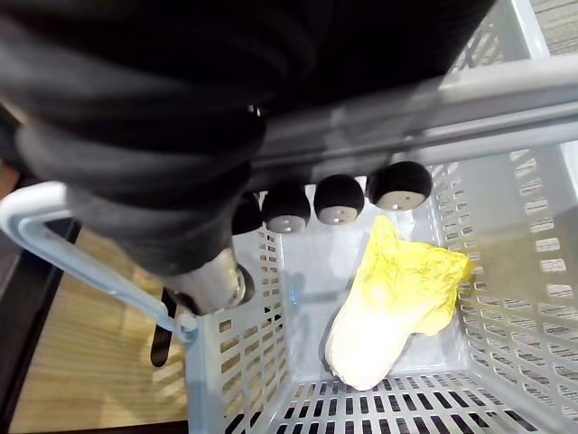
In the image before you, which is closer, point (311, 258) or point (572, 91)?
point (572, 91)

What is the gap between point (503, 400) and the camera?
9.20 inches

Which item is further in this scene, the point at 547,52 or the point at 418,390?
the point at 418,390

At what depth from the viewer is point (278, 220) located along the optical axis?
0.333ft

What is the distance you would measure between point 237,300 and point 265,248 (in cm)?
21.9

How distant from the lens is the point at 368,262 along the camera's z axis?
0.290 m

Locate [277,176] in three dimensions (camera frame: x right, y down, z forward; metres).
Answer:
(-0.001, -0.018, 0.094)

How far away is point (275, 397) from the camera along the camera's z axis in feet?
0.902

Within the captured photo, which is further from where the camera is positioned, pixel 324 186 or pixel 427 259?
pixel 427 259

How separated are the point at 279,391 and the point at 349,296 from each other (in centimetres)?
12.5

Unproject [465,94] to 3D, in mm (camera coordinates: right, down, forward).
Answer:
(43, -32, 64)

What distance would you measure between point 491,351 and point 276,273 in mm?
229

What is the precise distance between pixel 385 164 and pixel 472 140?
2.4 cm

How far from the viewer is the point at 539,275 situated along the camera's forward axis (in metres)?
0.194

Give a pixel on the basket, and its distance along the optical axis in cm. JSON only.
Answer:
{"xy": [505, 298], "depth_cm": 23.3}

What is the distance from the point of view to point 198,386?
0.182m

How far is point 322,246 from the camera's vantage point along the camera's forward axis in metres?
0.342

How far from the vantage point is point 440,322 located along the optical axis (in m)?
0.278
